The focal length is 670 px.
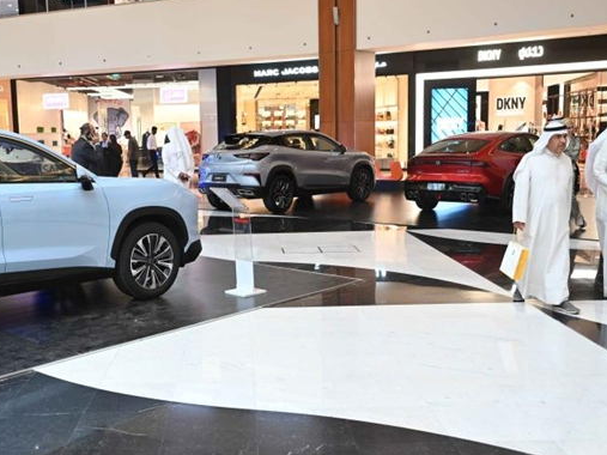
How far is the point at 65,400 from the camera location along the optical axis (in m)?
4.03

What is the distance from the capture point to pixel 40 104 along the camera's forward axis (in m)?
26.8

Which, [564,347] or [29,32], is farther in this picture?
[29,32]

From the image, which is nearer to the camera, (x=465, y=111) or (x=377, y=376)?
(x=377, y=376)

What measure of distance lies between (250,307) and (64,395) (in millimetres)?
2289

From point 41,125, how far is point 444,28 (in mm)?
17662

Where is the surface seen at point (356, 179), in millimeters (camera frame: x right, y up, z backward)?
(1146, 1063, -14849)

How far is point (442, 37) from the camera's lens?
16165 millimetres

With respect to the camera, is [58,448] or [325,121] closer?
[58,448]

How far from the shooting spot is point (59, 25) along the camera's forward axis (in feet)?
66.8

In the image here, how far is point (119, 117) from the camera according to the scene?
28.4 meters

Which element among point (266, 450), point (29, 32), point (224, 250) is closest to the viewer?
point (266, 450)

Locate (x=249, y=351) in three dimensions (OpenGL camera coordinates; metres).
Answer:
(-0.40, -0.91, -4.94)

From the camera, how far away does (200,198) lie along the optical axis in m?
17.0

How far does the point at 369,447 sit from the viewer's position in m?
3.45

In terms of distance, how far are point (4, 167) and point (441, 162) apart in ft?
27.8

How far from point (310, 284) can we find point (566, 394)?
131 inches

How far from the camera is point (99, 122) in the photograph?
28767 millimetres

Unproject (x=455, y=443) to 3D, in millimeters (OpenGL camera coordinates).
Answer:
(778, -1109, -3505)

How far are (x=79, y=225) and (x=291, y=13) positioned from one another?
44.6ft

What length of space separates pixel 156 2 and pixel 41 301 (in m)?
14.7

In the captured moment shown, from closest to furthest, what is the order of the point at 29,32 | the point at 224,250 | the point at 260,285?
1. the point at 260,285
2. the point at 224,250
3. the point at 29,32

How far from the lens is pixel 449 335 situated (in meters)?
5.34
